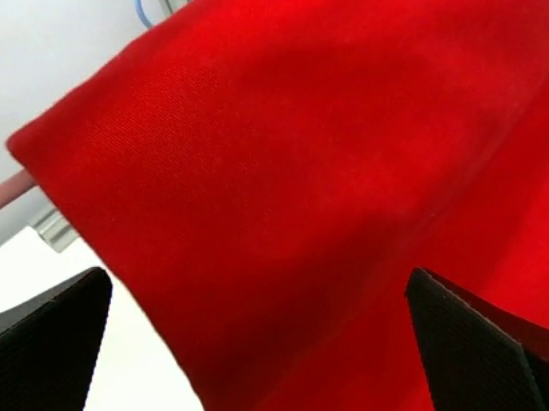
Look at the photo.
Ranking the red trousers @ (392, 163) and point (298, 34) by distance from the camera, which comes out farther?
The red trousers @ (392, 163)

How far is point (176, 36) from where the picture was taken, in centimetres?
11.8 centimetres

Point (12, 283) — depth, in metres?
0.606 metres

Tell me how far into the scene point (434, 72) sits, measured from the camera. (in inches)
6.1 inches

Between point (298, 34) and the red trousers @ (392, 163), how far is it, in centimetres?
4.6 centimetres

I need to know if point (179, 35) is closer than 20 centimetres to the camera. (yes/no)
Yes

